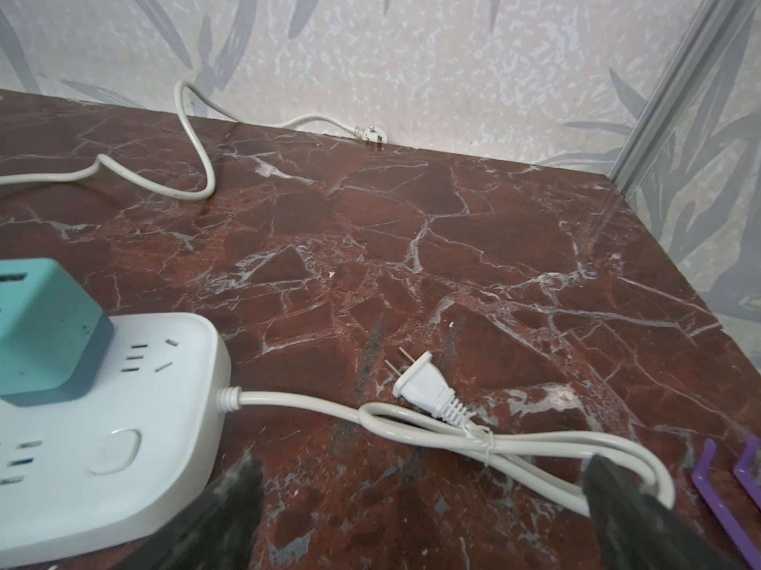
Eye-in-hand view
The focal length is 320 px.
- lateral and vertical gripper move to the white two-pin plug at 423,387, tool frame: Right 0.4 cm, down 4.8 cm
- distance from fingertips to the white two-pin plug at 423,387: 9.6 cm
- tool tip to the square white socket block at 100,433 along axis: 4.0 cm
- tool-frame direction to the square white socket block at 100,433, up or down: Down
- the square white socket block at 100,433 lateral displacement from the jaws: Left 14.1 cm
